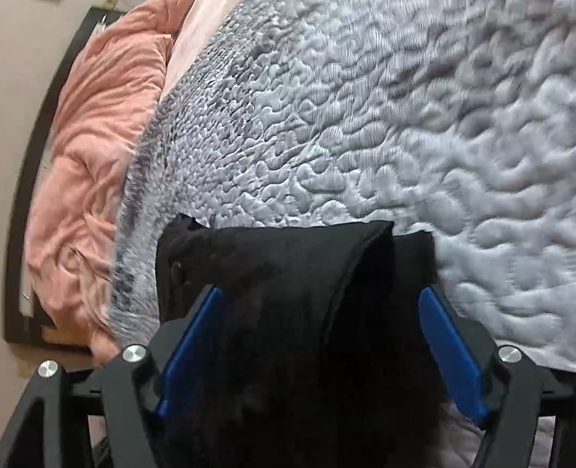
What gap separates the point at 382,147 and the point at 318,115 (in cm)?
8.2

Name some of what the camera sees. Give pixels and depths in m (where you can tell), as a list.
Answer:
- quilt (531,125): 0.123 m
- pink blanket (92,157): 0.868 m
- pants (298,284)

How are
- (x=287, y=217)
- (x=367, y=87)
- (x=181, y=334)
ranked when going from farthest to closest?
(x=287, y=217), (x=367, y=87), (x=181, y=334)

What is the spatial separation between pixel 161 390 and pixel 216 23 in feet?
2.737

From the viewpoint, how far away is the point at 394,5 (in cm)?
20.5

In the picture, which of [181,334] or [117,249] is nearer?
[181,334]

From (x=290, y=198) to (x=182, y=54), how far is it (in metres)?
0.928

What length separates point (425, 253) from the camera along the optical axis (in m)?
0.168

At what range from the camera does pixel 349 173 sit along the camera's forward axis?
0.744ft

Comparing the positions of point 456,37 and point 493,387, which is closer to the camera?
point 493,387

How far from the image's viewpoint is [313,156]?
26.1 centimetres

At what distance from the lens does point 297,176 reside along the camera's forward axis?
0.274m

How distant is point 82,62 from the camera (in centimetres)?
107.6

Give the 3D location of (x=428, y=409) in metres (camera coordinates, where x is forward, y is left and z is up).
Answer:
(0.154, -0.077, -0.103)

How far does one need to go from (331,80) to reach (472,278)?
0.652 ft

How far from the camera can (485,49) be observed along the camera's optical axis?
14.3cm

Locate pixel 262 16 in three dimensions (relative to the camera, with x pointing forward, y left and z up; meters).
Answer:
(0.408, 0.046, 0.324)

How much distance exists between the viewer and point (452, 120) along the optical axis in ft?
0.534
